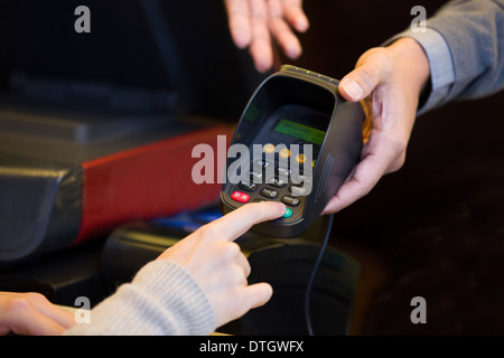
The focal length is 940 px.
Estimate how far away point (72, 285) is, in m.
0.96
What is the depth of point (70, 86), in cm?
125.8
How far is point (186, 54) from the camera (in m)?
1.23
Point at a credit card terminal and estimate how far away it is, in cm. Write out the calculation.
Position in the image: (294, 148)
Opposite edges: (258, 231), (325, 76)
Size in pixels = √((325 − 258)² + (231 − 76)²) = 169 px
Real size ≈ 15.5 cm
Distance = focal length × real size / size in pixels = 940 × 15.5 / 169 = 86.2 cm
